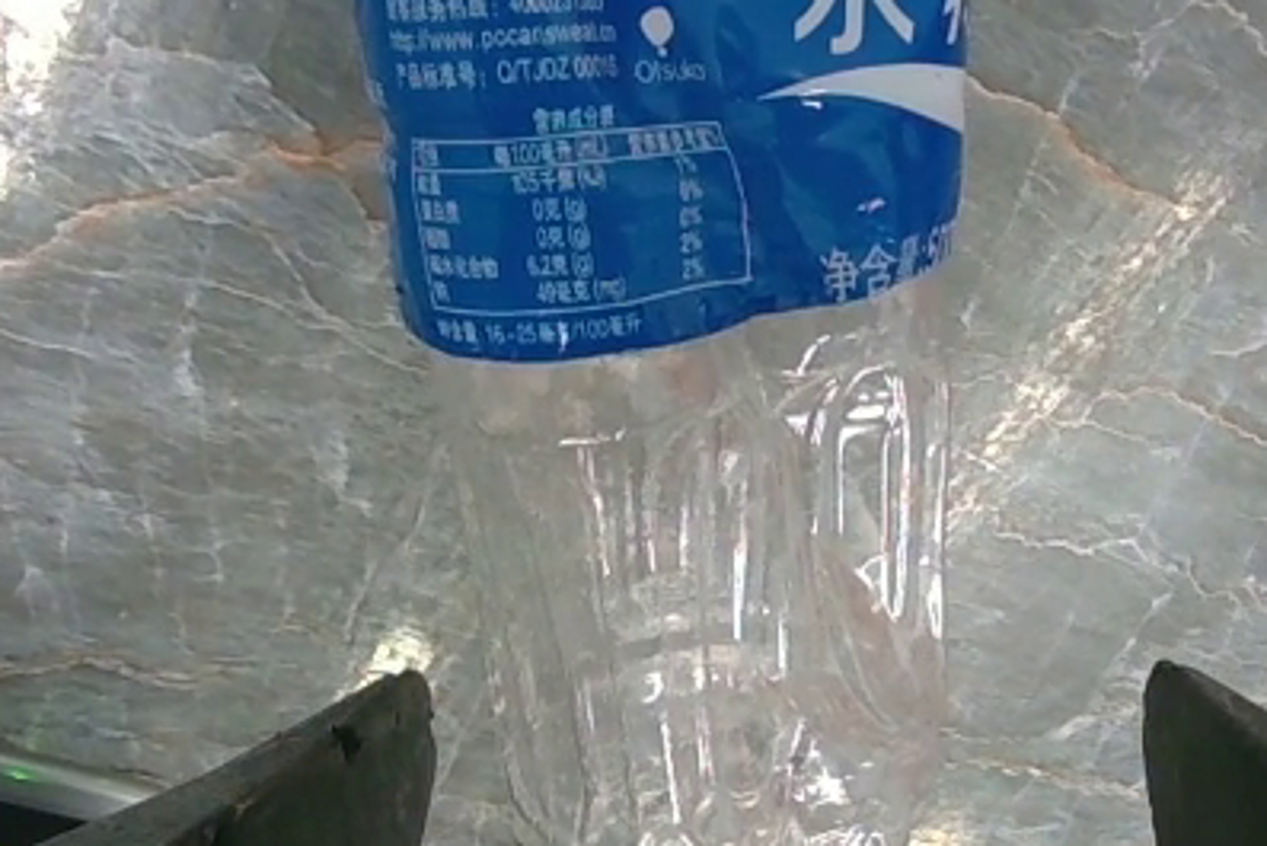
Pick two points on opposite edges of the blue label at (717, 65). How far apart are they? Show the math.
Real size ≈ 6.4 cm
Opposite edges: (368, 65), (962, 65)
Apparent size = 962 − 368 = 594 px
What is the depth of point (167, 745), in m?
0.22
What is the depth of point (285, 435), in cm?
19.2
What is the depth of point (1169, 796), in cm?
13.9
